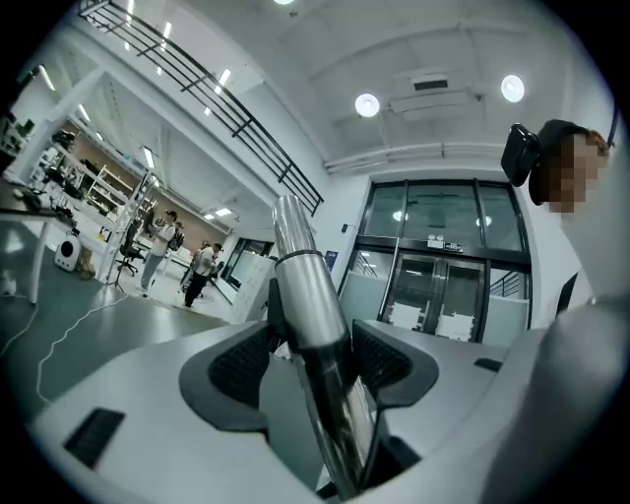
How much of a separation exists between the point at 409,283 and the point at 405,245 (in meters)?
0.75

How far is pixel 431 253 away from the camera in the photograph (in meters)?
2.39

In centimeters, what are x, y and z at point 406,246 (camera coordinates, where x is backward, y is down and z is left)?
(-270.0, -6.4, -184.9)

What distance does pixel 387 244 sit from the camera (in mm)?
2956

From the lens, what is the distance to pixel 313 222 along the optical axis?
3.84m

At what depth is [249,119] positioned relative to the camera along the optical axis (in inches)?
91.09

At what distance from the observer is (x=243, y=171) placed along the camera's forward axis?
2327mm

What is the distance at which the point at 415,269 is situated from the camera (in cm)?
248.4

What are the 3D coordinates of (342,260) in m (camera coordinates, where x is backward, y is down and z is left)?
(-3.094, 0.223, -0.600)

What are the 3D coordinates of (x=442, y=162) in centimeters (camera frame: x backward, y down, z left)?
(-260.4, -209.2, -309.5)

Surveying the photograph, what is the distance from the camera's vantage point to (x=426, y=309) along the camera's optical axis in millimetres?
2083

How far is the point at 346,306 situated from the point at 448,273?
207.1 cm

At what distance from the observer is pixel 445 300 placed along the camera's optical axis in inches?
77.10

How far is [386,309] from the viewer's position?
248.2cm
